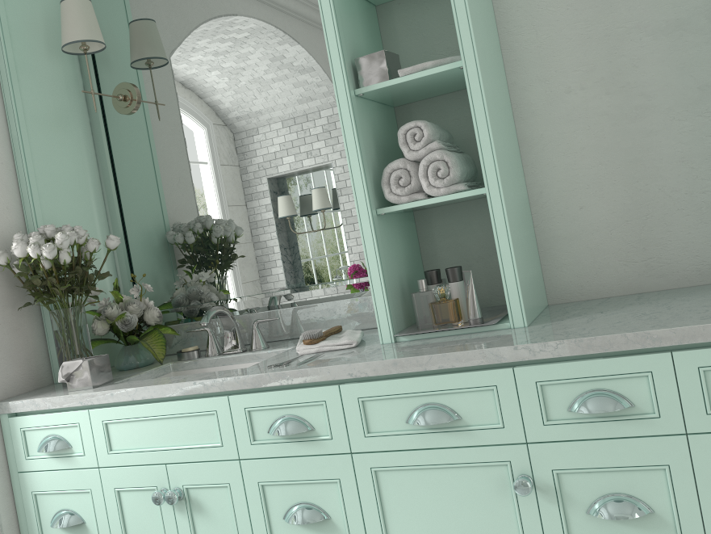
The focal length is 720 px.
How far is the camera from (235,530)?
240cm

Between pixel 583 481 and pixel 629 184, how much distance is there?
1072 millimetres

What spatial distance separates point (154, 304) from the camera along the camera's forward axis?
3333mm

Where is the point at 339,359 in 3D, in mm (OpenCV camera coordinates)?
(-51, 292, 2270)

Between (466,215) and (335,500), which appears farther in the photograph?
(466,215)

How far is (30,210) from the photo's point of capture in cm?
299

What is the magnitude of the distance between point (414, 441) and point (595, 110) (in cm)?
131

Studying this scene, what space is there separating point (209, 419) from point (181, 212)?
45.5 inches

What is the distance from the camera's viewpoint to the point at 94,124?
3348 millimetres

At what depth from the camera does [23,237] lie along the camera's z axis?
2782 mm

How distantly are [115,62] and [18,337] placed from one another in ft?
4.28

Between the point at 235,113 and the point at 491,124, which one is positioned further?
the point at 235,113

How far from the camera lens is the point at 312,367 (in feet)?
7.30

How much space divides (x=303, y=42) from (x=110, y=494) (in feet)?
6.15

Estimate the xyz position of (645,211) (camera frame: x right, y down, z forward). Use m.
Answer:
(1.01, -0.19, 2.46)

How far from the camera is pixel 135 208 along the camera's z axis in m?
3.32

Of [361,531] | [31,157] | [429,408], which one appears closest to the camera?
[429,408]

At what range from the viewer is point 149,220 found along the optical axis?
3.30 metres

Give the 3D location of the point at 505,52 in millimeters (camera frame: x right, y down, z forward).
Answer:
(552, -789, 2591)

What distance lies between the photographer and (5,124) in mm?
2992

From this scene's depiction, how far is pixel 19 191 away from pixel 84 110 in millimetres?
544

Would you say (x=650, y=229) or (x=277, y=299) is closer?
(x=650, y=229)

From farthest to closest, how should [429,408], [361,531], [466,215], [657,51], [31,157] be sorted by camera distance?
[31,157], [466,215], [657,51], [361,531], [429,408]
